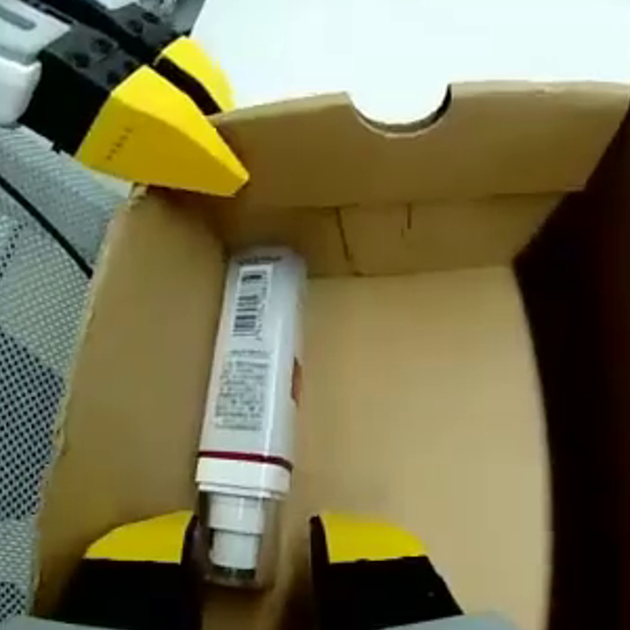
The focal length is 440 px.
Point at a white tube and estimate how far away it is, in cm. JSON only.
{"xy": [242, 475], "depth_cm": 12.7}
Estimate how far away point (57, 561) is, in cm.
8.1
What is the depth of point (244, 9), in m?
0.36
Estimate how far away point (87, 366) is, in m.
0.10
